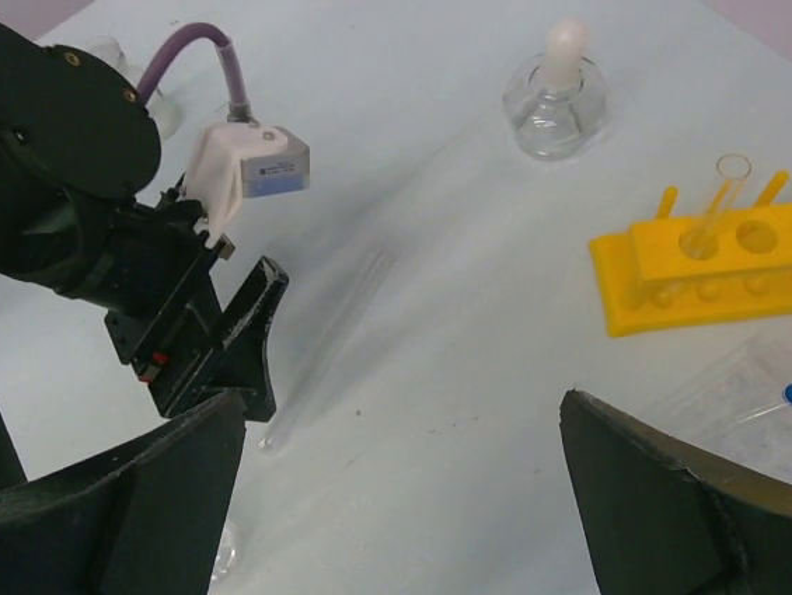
<question>Measure how far the yellow holed tube rack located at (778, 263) is from the gripper's fingertips. Report lengths in mm. No need to be exact.</question>
<answer>~268 mm</answer>
